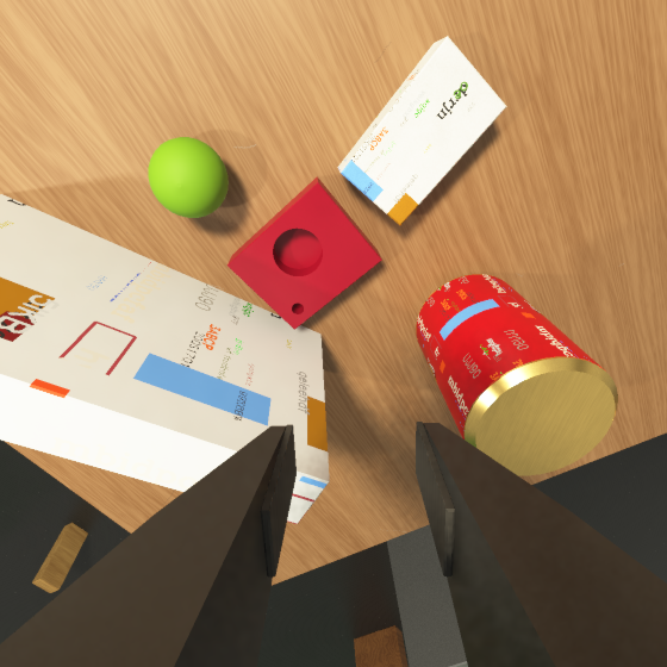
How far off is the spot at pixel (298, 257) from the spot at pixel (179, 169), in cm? 8.4
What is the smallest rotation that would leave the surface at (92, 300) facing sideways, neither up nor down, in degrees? 0
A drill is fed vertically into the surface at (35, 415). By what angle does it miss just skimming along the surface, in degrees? 90
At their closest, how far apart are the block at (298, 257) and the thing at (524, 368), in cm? 4.8
